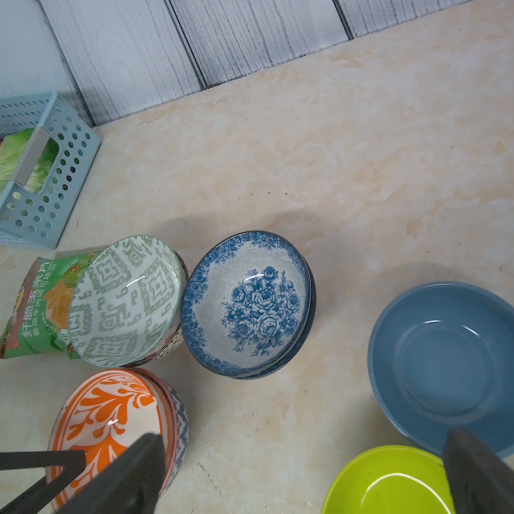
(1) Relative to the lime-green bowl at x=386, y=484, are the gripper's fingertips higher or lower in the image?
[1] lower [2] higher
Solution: [2] higher
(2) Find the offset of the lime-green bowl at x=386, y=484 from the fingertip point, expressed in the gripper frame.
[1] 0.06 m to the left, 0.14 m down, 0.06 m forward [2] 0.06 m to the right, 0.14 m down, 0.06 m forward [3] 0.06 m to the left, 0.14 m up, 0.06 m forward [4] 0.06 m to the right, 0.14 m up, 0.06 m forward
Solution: [2] 0.06 m to the right, 0.14 m down, 0.06 m forward
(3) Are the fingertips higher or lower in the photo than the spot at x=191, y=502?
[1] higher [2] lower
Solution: [1] higher
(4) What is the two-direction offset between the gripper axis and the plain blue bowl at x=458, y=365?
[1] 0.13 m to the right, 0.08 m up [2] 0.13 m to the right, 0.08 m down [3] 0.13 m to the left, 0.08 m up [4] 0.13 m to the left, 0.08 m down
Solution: [2] 0.13 m to the right, 0.08 m down
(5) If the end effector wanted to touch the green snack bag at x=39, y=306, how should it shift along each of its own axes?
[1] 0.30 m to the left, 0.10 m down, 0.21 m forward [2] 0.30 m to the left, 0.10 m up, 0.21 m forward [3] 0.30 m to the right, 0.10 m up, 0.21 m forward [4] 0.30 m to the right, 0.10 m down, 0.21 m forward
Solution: [1] 0.30 m to the left, 0.10 m down, 0.21 m forward
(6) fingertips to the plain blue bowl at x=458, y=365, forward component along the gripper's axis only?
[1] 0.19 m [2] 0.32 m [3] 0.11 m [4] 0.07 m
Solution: [3] 0.11 m
